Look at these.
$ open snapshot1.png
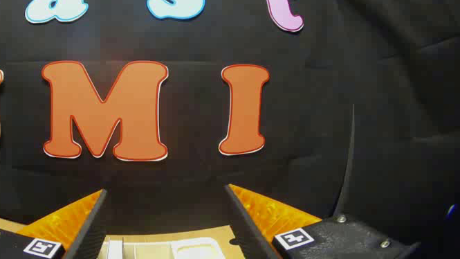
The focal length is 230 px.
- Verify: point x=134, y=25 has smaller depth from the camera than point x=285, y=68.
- yes
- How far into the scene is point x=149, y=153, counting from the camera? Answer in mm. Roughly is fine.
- 573 mm
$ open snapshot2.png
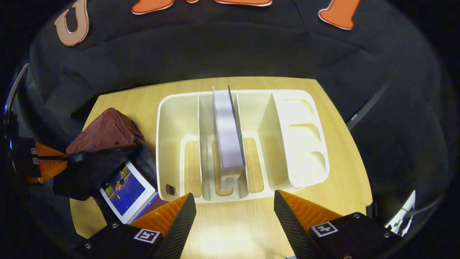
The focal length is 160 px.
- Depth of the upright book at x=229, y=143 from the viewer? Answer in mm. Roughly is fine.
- 201 mm
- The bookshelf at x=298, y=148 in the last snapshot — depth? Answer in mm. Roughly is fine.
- 280 mm
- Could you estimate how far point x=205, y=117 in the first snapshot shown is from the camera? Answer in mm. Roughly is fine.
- 622 mm
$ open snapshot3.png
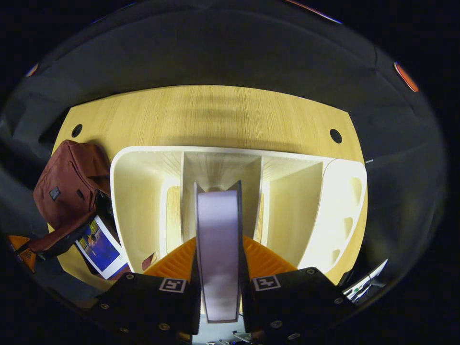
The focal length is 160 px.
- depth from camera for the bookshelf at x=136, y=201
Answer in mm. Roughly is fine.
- 196 mm
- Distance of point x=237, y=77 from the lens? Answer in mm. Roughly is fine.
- 319 mm
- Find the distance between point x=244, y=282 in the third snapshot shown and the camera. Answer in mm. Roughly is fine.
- 70 mm
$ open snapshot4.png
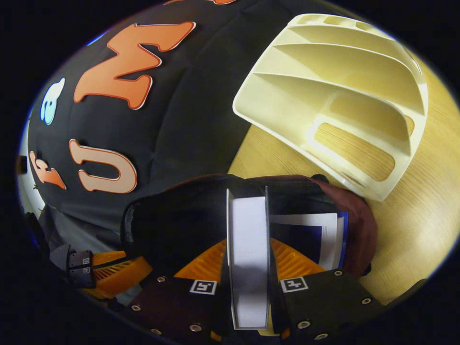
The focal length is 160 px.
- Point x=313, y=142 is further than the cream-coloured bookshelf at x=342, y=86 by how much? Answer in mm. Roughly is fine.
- 183 mm
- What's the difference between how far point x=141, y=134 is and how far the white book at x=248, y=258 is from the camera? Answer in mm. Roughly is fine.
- 312 mm
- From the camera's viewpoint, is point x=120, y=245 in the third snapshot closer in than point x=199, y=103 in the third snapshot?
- yes
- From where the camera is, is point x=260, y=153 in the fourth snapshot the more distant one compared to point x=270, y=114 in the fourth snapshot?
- yes
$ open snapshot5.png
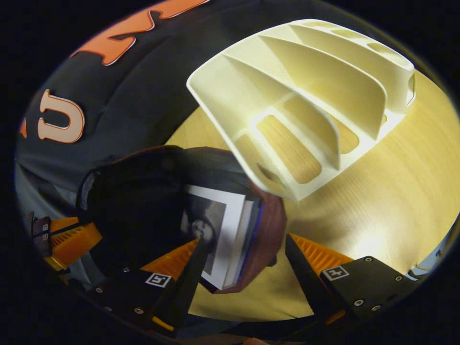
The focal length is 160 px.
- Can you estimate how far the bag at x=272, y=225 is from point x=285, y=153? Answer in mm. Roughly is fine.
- 143 mm
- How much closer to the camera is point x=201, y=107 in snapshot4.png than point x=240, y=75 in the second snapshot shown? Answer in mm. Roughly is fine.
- 181 mm
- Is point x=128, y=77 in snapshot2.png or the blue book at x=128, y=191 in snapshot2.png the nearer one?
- the blue book at x=128, y=191 in snapshot2.png
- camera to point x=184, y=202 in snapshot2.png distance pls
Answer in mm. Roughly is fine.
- 120 mm
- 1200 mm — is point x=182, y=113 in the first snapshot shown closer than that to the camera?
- yes
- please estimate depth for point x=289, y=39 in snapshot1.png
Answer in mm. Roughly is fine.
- 725 mm
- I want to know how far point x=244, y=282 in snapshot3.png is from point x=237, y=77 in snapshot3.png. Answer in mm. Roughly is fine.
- 430 mm
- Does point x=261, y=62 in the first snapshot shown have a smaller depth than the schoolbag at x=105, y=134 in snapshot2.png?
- no
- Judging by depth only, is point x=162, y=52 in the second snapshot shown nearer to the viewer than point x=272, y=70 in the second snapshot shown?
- yes
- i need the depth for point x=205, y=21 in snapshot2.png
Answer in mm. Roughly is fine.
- 309 mm
